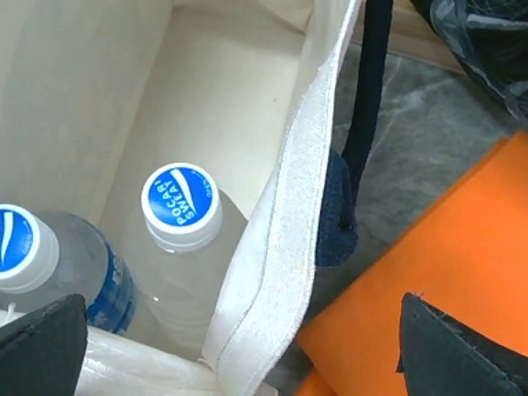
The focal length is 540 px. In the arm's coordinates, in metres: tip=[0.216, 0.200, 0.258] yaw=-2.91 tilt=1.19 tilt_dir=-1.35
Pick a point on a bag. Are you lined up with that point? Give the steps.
Bag: at (84, 51)
Spot straight below the gripper: (240, 325)
Offset right in the image ≈ -0.101 m
Offset up in the image ≈ 0.186 m
Image right, in the arm's axes = (cos(yaw), sin(yaw)) = (cos(-2.91), sin(-2.91)) = (-0.973, -0.230)
Image up, in the arm's axes = (-sin(yaw), cos(yaw)) = (0.230, -0.973)
Move = offset right * image right + offset up * image up = -0.101 * (-0.973, -0.230) + 0.186 * (0.230, -0.973) = (0.141, -0.158) m
Target = tip + move = (0.216, 0.200) + (0.141, -0.158) = (0.357, 0.042) m
Length of the move = sqrt(0.141^2 + (-0.158)^2) = 0.212 m
Lined up (within 0.02 m)? 0.212 >= 0.02, so no
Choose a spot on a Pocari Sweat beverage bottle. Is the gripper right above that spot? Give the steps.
Pocari Sweat beverage bottle: at (29, 260)
Spot straight below the gripper: (240, 325)
Offset right in the image ≈ -0.077 m
Offset up in the image ≈ 0.026 m
Image right, in the arm's axes = (cos(yaw), sin(yaw)) = (cos(-2.91), sin(-2.91)) = (-0.973, -0.230)
Image up, in the arm's axes = (-sin(yaw), cos(yaw)) = (0.230, -0.973)
Move = offset right * image right + offset up * image up = -0.077 * (-0.973, -0.230) + 0.026 * (0.230, -0.973) = (0.081, -0.008) m
Target = tip + move = (0.216, 0.200) + (0.081, -0.008) = (0.297, 0.192) m
Length of the move = sqrt(0.081^2 + (-0.008)^2) = 0.081 m
Lined up (within 0.02 m)? 0.081 >= 0.02, so no
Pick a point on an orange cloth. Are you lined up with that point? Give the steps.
Orange cloth: at (519, 253)
Spot straight below the gripper: (240, 325)
Offset right in the image ≈ 0.196 m
Offset up in the image ≈ 0.086 m
Image right, in the arm's axes = (cos(yaw), sin(yaw)) = (cos(-2.91), sin(-2.91)) = (-0.973, -0.230)
Image up, in the arm's axes = (-sin(yaw), cos(yaw)) = (0.230, -0.973)
Move = offset right * image right + offset up * image up = 0.196 * (-0.973, -0.230) + 0.086 * (0.230, -0.973) = (-0.171, -0.129) m
Target = tip + move = (0.216, 0.200) + (-0.171, -0.129) = (0.045, 0.071) m
Length of the move = sqrt((-0.171)^2 + (-0.129)^2) = 0.214 m
Lined up (within 0.02 m)? 0.214 >= 0.02, so no
